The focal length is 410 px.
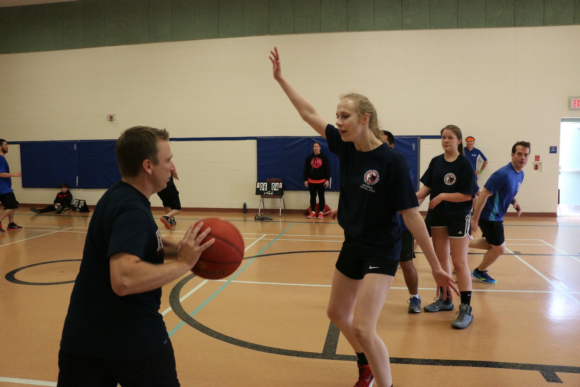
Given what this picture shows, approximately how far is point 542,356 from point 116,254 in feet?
11.0

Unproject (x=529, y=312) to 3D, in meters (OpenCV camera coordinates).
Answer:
(2.47, 1.23, 4.21)

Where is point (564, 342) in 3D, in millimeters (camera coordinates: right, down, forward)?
(2351, 1274, 3508)

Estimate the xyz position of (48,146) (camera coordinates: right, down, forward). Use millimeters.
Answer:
(-7771, -1527, 13195)

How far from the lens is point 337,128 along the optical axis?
2734 millimetres

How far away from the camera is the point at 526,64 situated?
35.1 feet

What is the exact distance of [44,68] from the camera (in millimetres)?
13047

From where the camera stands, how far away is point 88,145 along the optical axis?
12.9 m

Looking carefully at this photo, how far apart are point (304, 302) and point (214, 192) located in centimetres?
822

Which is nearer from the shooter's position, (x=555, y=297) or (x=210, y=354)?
(x=210, y=354)

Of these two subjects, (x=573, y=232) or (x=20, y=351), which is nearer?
(x=20, y=351)

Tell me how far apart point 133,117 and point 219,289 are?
9222mm

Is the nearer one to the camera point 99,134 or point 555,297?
point 555,297

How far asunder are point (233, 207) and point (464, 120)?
6.93 metres

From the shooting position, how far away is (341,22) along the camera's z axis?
11.3 metres

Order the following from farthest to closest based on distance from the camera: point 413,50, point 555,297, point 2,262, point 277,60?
point 413,50
point 2,262
point 555,297
point 277,60

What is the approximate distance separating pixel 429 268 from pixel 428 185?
2271mm

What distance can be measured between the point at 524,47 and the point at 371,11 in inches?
161

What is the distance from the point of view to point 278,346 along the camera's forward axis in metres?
3.47

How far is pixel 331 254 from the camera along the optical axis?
6812 mm

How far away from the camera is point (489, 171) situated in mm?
11016

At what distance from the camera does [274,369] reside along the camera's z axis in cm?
307

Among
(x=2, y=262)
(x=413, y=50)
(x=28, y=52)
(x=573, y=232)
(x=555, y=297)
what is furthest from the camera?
(x=28, y=52)
